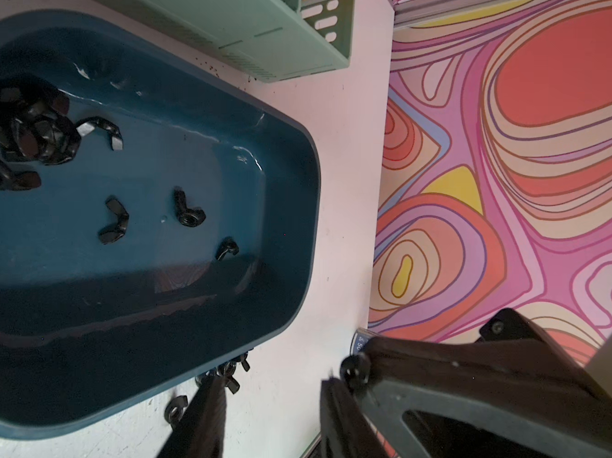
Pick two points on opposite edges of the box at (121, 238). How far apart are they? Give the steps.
Physical span ≈ 16.3 cm
Endpoints: (110, 416), (135, 36)
Span in the image = sqrt((135 - 110)^2 + (416 - 36)^2) = 381 px
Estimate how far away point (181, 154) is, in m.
0.234
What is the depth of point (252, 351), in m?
0.339
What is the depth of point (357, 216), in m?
0.542
